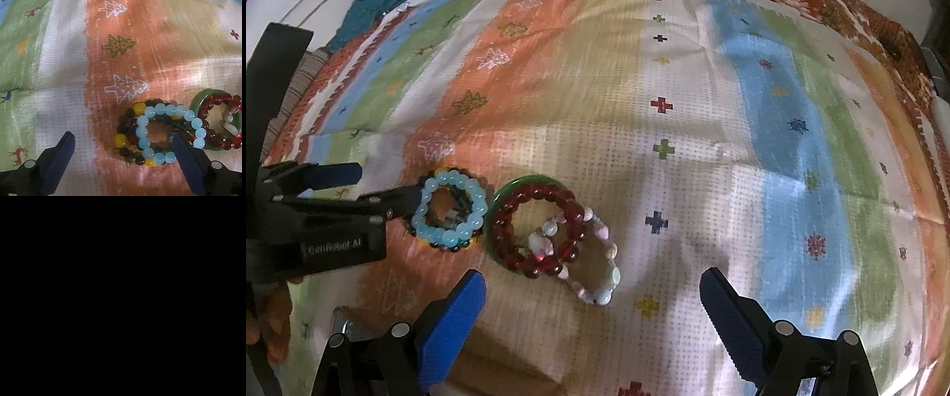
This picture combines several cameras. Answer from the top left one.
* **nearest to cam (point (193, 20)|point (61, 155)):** Point (61, 155)
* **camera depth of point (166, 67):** 161 millimetres
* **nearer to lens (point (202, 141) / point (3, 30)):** Point (202, 141)
